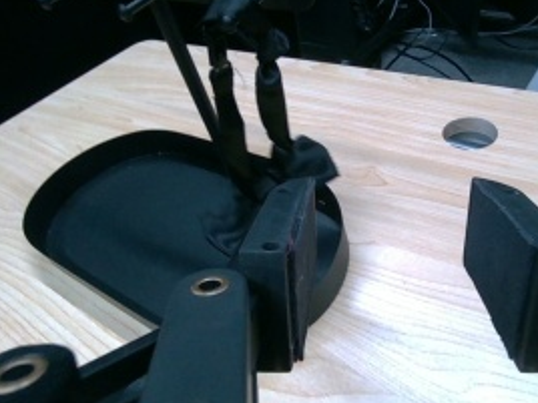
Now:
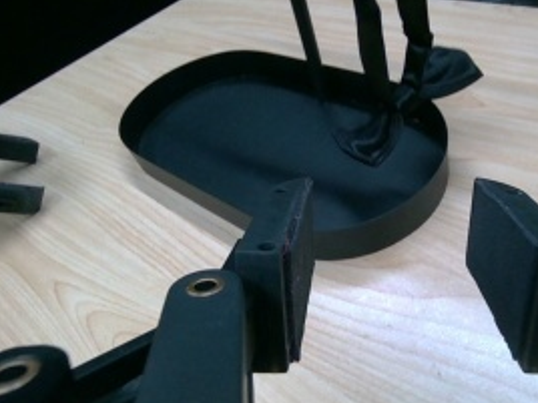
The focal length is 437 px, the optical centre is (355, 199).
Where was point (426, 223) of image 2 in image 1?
[326, 313]
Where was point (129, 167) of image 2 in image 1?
[35, 257]
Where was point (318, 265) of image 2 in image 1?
hidden
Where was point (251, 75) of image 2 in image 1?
[168, 151]
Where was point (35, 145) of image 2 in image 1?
out of view
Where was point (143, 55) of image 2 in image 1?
[60, 126]
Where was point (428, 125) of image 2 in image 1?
[332, 208]
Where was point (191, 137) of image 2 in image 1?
[103, 222]
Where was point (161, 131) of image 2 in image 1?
[72, 215]
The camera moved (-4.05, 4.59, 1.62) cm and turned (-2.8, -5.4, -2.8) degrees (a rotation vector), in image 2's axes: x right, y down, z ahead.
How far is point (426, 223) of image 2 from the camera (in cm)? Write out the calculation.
Same point in image 1: (326, 313)
Lens distortion: small
With the camera's turn undone = (326, 313) rotated by (2.8, 5.4, 2.8) degrees = (362, 290)
Shift in y = 290 - 223 = 67 px
Pixels from centre = 290 - 199 = 91 px
Depth = (focal length · move down - pixels from centre · move ahead) / shift = (437 · 4.59 - 91 · 1.62) / 67 = (2005.83 - 147.42) / 67 = 1858.41 / 67 = 27.7 cm
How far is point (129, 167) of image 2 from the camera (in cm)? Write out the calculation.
Same point in image 1: (35, 257)
Lens distortion: small
With the camera's turn undone = (35, 257) rotated by (2.8, 5.4, 2.8) degrees = (94, 219)
Shift in y = 219 - 167 = 52 px
Pixels from centre = 219 - 199 = 20 px
Depth = (focal length · move down - pixels from centre · move ahead) / shift = (437 · 4.59 - 20 · 1.62) / 52 = (2005.83 - 32.4) / 52 = 1973.43 / 52 = 38.0 cm
